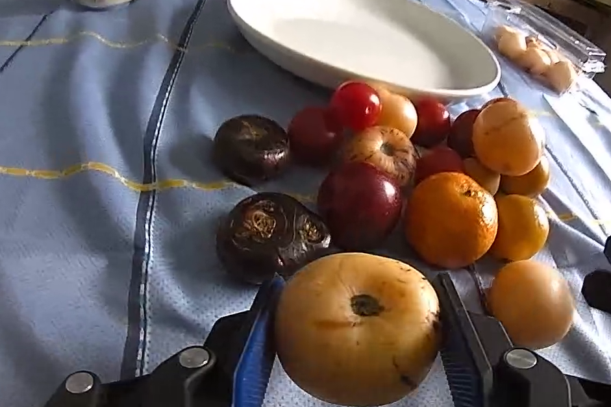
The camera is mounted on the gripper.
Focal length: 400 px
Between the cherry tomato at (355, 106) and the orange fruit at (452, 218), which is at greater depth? The cherry tomato
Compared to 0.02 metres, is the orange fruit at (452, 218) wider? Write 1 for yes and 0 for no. 1
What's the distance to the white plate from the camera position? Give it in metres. Approx. 0.372 metres
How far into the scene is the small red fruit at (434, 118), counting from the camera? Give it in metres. Approx. 0.262 metres
